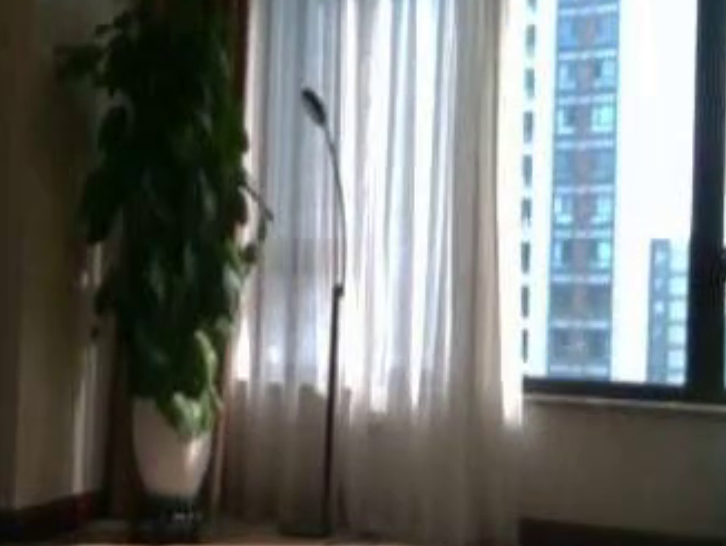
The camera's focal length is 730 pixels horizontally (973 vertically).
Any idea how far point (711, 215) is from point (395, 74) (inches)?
It's about 54.3 in.

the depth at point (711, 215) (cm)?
318.7 cm, roughly.

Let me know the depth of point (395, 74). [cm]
It's 331.7 cm away.

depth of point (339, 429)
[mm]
3151 mm or so.

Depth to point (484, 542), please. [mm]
2982 mm, roughly.

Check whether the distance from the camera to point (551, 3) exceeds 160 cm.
yes

